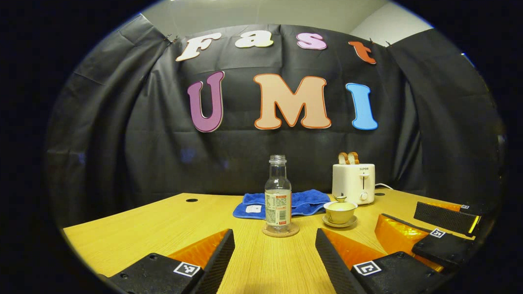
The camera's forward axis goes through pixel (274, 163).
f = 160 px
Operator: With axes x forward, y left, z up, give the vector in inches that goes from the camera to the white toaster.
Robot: (18.5, -10.4, -1.9)
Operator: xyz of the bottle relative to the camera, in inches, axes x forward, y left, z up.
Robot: (12.7, -0.3, -2.4)
